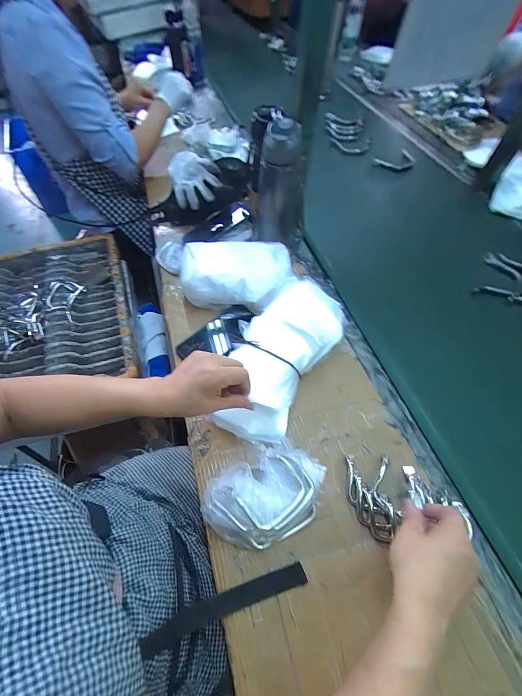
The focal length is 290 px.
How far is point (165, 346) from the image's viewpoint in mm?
889

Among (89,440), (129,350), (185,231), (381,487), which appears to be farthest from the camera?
(89,440)

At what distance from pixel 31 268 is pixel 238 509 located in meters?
0.924

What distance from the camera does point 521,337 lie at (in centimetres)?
64.1

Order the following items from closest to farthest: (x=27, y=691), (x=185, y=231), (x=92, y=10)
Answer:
1. (x=27, y=691)
2. (x=185, y=231)
3. (x=92, y=10)

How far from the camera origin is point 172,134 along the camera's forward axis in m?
1.080

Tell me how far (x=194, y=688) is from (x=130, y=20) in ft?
7.815

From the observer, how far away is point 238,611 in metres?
0.320

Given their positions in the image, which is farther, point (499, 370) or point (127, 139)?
point (127, 139)

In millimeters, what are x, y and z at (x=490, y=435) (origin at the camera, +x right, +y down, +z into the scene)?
(462, 189, 635)

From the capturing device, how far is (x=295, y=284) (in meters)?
0.542

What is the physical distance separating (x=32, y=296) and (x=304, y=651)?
92.4 cm

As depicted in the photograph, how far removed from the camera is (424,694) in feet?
0.724

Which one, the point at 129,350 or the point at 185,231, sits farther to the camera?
the point at 185,231

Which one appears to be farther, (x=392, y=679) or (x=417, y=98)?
(x=417, y=98)

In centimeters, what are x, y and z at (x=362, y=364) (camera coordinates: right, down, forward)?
(17.7, 3.9, 54.7)

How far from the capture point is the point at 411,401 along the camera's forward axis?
0.726m

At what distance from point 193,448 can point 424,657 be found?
332 millimetres

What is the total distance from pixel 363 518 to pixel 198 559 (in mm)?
245

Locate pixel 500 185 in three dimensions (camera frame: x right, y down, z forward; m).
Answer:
(0.574, -0.381, 0.836)

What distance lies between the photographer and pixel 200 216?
74.9 centimetres

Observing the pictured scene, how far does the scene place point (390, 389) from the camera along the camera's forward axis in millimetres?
521

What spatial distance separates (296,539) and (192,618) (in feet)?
0.509
